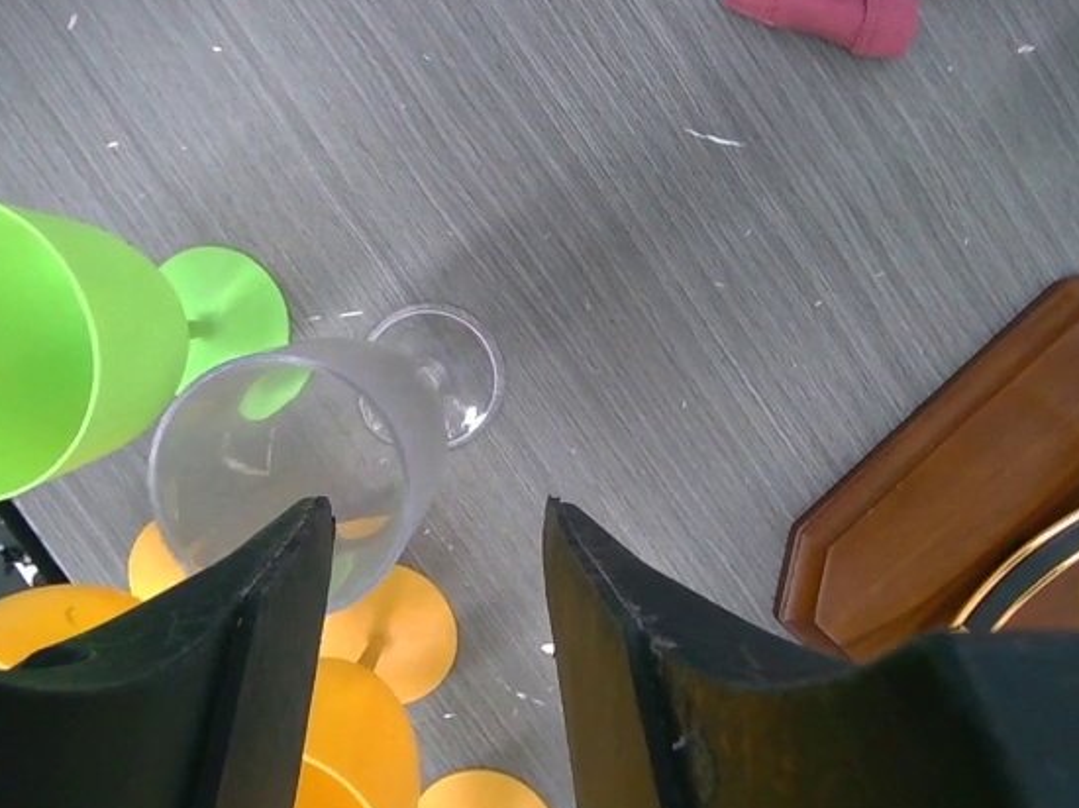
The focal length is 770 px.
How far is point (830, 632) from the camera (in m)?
0.33
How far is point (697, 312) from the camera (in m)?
0.34
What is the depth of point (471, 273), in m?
0.34
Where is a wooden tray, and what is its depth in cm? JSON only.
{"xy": [981, 467], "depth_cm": 31.6}
